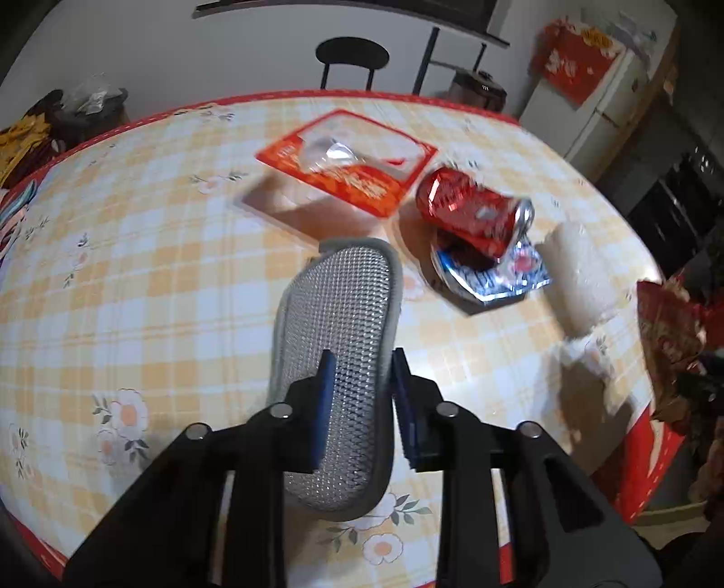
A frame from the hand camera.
**Which has the larger depth value, the blue-and-white foil wrapper @ <492, 276> or the spot at <282, 100>?**
spot at <282, 100>

**The white bubble-wrap roll @ <583, 276> is less than 360 mm from camera, true? True or false?**
True

**how far apart the white bubble-wrap roll @ <583, 276> and the checked table @ <135, 271>
Report lengths in mm. Leave out the unit.**
413

**closest to cam between the red plastic package @ <348, 158> and the spot at <297, 300>?**
spot at <297, 300>

**Estimate the distance that separates the spot at <282, 100> and the crushed red can @ <470, 208>. Report lengths in mm. Leave out the unit.**
353

**Does the checked table @ <135, 271> lie beyond 110 mm of the camera? True or false?**
True

